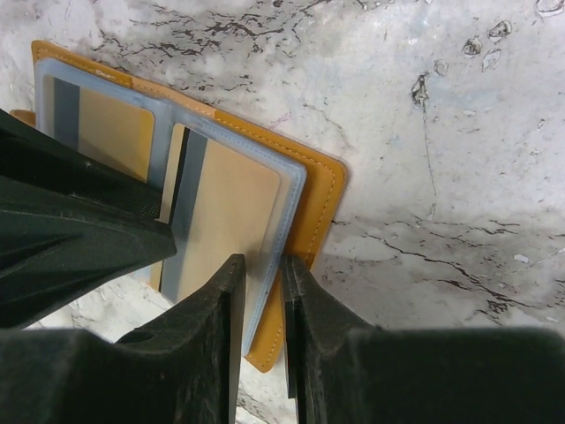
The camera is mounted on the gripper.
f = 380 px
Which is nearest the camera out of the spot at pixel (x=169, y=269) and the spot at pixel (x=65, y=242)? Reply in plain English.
The spot at pixel (x=65, y=242) is nearer the lens.

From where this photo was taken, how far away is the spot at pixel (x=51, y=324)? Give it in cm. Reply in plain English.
The spot at pixel (x=51, y=324) sits about 28.1 centimeters away.

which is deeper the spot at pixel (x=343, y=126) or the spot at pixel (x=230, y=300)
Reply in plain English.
The spot at pixel (x=343, y=126), it's more distant.

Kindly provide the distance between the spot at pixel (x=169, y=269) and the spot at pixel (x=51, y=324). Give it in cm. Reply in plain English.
I'd say 16.0 centimeters.

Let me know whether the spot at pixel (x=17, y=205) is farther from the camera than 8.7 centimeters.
Yes

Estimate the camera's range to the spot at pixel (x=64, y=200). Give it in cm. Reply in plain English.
12.9 centimeters, roughly.

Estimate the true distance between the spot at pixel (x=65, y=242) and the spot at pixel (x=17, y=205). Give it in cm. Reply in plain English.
About 2.1 centimeters, straight-line.

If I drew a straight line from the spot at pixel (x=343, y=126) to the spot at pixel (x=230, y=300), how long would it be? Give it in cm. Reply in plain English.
My estimate is 6.9 centimeters.

